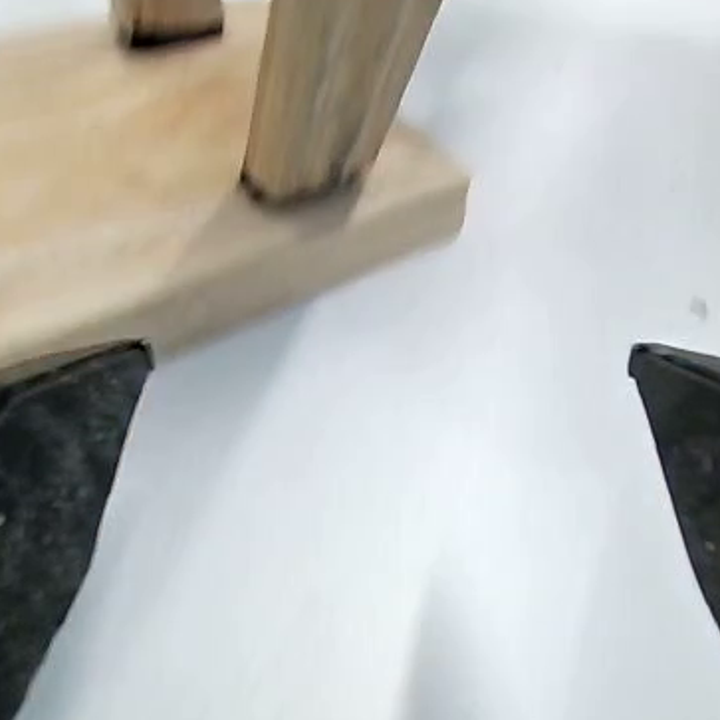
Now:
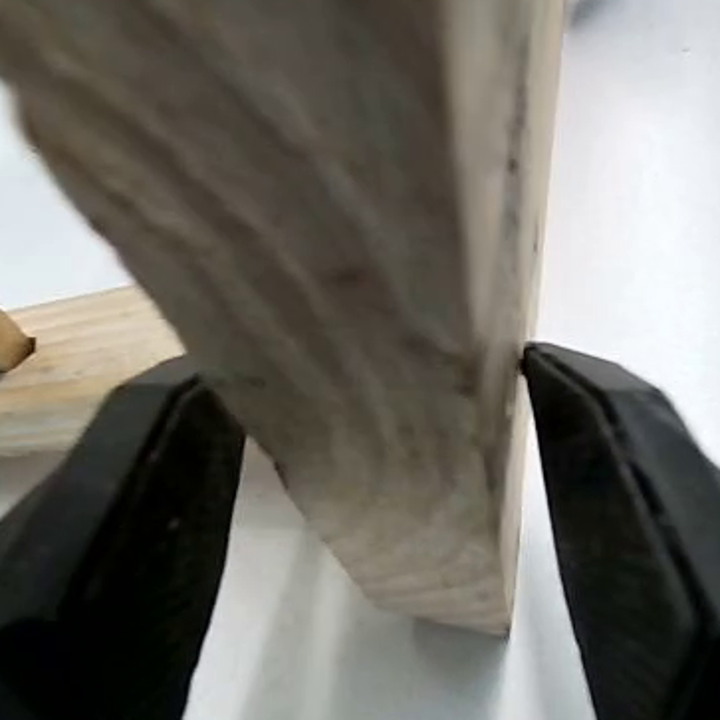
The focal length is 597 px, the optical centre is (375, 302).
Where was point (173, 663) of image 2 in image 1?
on the gripper
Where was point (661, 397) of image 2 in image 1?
on the gripper
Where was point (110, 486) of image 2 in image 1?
on the gripper
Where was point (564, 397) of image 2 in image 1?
on the gripper
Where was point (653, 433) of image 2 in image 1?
on the gripper
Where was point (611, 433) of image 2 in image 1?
on the gripper
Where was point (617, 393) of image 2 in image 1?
on the gripper
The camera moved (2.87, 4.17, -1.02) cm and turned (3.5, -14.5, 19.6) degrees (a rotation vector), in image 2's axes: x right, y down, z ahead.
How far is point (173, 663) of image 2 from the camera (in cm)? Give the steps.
Same point in image 1: it moves with the camera, so can't triangulate
Depth by eye ≈ 6.8 cm
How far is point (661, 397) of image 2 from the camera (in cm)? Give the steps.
Same point in image 1: it moves with the camera, so can't triangulate
Depth by eye ≈ 7.2 cm
